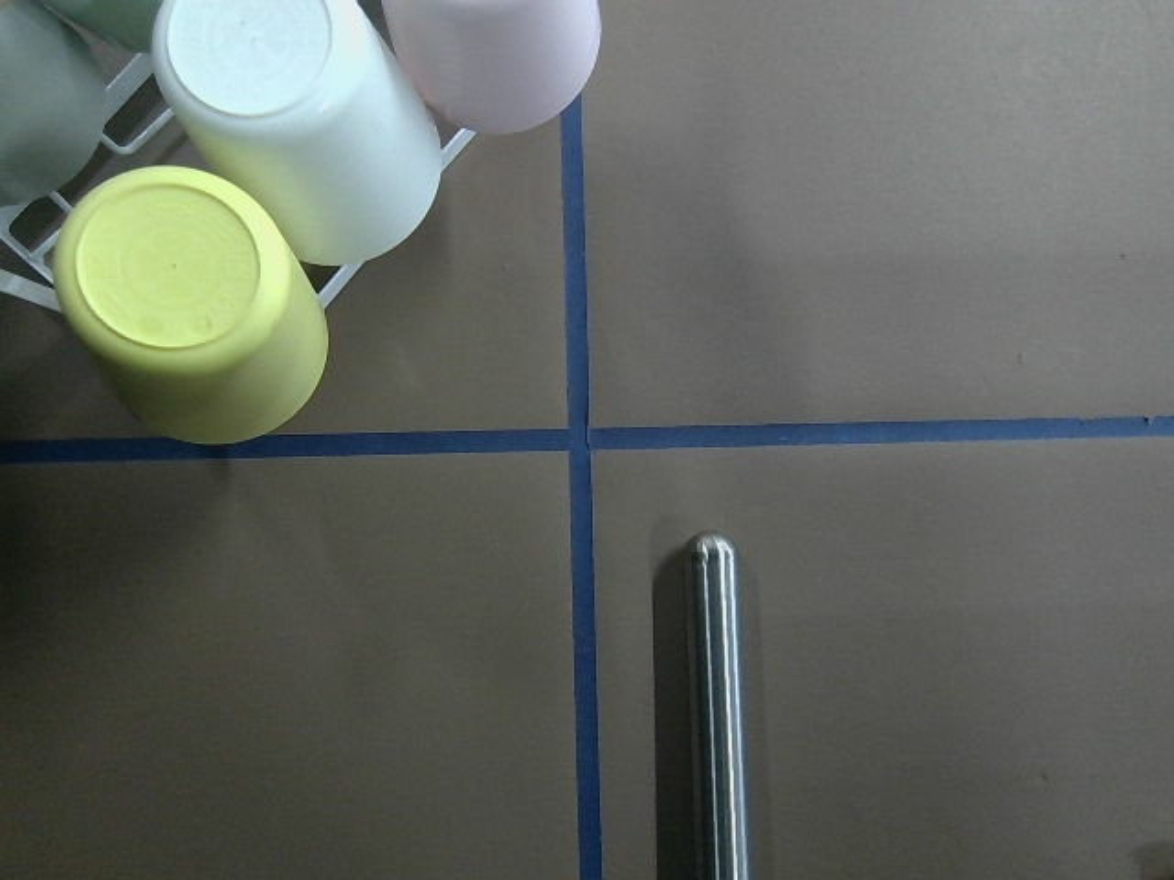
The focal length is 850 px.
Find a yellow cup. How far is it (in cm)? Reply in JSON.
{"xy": [186, 292], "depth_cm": 22.1}
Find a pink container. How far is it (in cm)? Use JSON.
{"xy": [499, 65], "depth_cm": 27.2}
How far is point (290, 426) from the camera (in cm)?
37.4
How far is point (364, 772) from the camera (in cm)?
36.7
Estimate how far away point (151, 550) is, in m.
0.367
